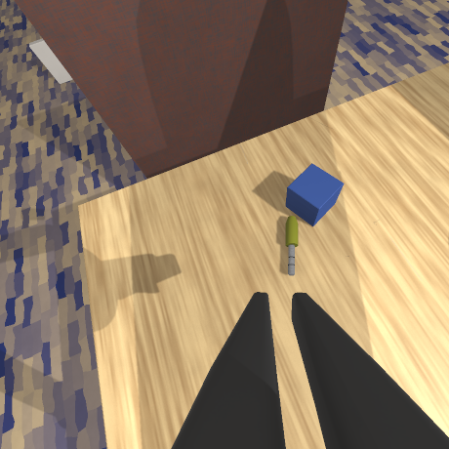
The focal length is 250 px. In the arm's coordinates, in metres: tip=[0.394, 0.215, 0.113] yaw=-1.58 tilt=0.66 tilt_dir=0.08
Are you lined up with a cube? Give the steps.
Cube: at (312, 194)
Going straight down, the gripper lands at: (276, 323)
Offset right in the picture ≈ 0.036 m
Offset up in the picture ≈ 0.109 m
Picture right, in the arm's axes = (cos(yaw), sin(yaw)) = (cos(-1.58), sin(-1.58)) = (-0.009, -1.000)
Picture up, in the arm's axes = (-sin(yaw), cos(yaw)) = (1.000, -0.009)
Move = offset right · picture right + offset up · picture up = 0.036 · (-0.009, -1.000) + 0.109 · (1.000, -0.009) = (0.109, -0.037) m
Target = tip + move = (0.394, 0.215) + (0.109, -0.037) = (0.503, 0.178) m
Distance to move = √(0.109² + (-0.037)²) = 0.115 m
Lined up (within 0.02 m)? 0.115 ≥ 0.02, so no
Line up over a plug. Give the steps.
Plug: at (291, 242)
Going straight down, the gripper lands at: (276, 323)
Offset right in the picture ≈ 0.016 m
Offset up in the picture ≈ 0.072 m
Picture right, in the arm's axes = (cos(yaw), sin(yaw)) = (cos(-1.58), sin(-1.58)) = (-0.009, -1.000)
Picture up, in the arm's axes = (-sin(yaw), cos(yaw)) = (1.000, -0.009)
Move = offset right · picture right + offset up · picture up = 0.016 · (-0.009, -1.000) + 0.072 · (1.000, -0.009) = (0.072, -0.017) m
Target = tip + move = (0.394, 0.215) + (0.072, -0.017) = (0.466, 0.198) m
Distance to move = √(0.072² + (-0.017)²) = 0.074 m
Lined up already (within 0.02 m)? 0.074 ≥ 0.02, so no
